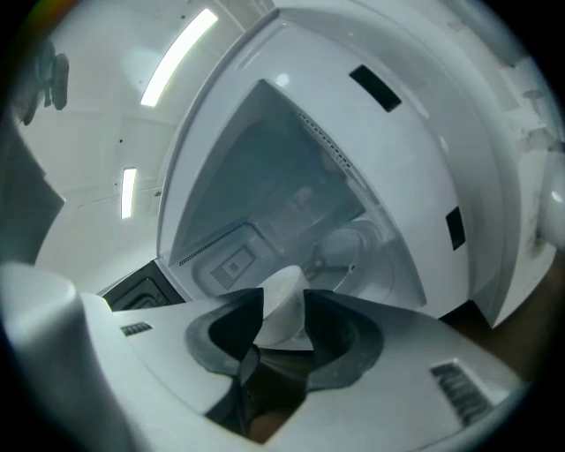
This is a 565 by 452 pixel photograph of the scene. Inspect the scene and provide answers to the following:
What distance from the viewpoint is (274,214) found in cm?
38.3

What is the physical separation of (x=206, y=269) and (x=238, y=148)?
255 millimetres

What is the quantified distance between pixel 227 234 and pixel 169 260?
6.09 inches

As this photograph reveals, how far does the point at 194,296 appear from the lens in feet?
0.632

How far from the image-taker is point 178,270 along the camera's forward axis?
0.194 metres

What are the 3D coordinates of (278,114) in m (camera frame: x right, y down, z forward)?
(-0.004, -0.080, 0.080)

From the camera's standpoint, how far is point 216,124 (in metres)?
0.064

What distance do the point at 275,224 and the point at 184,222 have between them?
28.5cm

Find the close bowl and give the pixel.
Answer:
[284, 310]

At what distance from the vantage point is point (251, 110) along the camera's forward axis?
2.54 inches

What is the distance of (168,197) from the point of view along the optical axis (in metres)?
0.106

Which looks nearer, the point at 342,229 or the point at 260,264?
the point at 342,229

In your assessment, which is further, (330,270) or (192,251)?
(192,251)

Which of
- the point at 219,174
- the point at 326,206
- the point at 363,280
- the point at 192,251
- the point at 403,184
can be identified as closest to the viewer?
the point at 403,184

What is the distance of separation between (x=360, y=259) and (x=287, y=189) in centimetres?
24.7

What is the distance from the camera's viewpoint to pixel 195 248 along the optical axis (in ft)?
0.772

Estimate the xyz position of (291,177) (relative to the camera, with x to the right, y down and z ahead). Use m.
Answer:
(0.020, -0.118, 0.320)

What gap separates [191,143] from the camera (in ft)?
0.245
